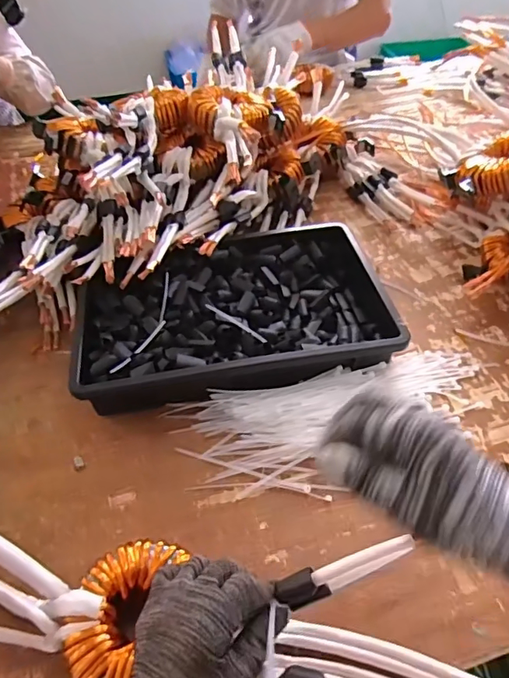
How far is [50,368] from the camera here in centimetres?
60.8

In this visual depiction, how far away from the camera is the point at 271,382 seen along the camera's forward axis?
0.55m

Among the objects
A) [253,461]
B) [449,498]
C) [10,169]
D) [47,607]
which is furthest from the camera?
[10,169]

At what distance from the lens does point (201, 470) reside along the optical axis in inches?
19.81

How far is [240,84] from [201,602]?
0.73 metres

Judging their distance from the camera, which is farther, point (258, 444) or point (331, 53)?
point (331, 53)

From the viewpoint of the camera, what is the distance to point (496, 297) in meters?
0.67

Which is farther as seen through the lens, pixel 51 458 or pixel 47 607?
pixel 51 458

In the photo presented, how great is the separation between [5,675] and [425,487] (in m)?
0.36

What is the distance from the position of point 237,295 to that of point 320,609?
0.36 m

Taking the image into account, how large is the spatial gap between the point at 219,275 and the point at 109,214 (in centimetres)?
16.6

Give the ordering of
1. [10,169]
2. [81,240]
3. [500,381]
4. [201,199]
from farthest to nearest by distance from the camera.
1. [10,169]
2. [201,199]
3. [81,240]
4. [500,381]

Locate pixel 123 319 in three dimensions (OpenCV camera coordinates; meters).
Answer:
(-0.159, -0.023, 0.589)

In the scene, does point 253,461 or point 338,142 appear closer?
point 253,461

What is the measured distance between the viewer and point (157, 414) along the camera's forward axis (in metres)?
0.54

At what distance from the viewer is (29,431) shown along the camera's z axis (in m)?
0.54

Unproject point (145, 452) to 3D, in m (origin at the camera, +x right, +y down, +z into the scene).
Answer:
(-0.117, 0.121, 0.521)

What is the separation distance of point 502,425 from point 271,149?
536 mm

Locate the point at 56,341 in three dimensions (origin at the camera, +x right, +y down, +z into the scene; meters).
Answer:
(-0.257, 0.004, 0.630)

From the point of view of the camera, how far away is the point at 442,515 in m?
0.26

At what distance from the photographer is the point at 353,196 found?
85.5 cm

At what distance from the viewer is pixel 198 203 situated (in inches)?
28.25

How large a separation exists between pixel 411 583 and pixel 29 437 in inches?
16.34
